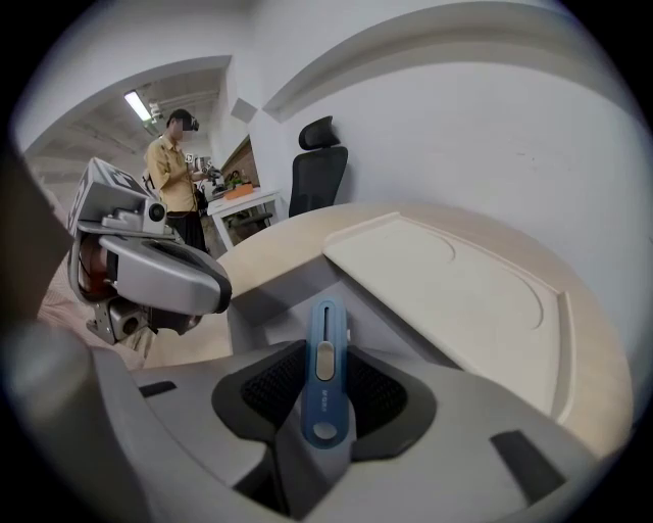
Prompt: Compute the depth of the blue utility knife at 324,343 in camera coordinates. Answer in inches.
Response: 4.0

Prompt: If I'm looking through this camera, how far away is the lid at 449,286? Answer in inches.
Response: 4.4

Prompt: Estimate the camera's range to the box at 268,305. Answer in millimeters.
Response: 173

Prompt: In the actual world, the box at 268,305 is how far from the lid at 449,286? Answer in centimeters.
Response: 18.7

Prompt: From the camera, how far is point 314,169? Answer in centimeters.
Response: 89.1

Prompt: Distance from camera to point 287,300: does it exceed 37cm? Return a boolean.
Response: False

